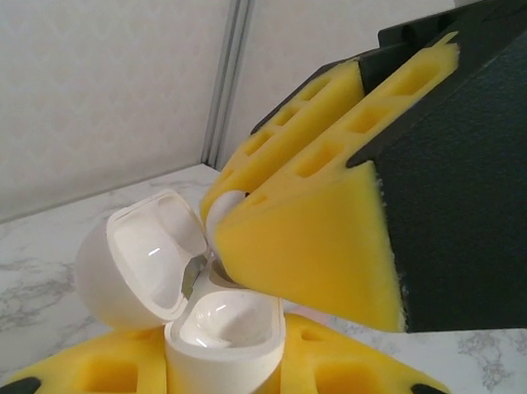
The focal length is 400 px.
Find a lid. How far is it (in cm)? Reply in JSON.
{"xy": [142, 259], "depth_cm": 7.2}
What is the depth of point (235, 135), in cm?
89.1
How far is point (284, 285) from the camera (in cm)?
8.2
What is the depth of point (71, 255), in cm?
52.3
